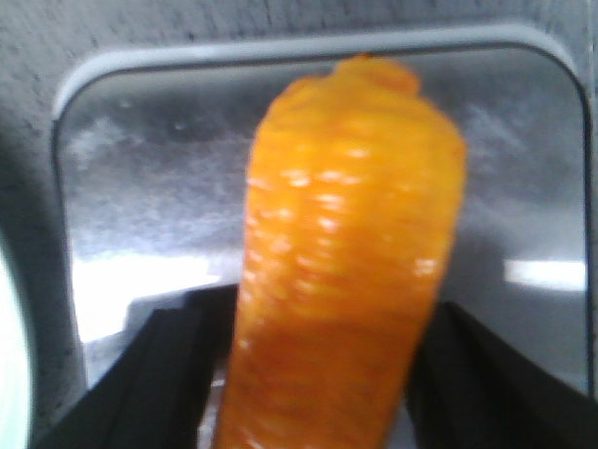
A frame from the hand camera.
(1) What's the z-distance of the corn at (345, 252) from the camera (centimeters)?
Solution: 9.0cm
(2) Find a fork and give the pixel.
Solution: Not found
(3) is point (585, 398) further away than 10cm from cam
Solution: No
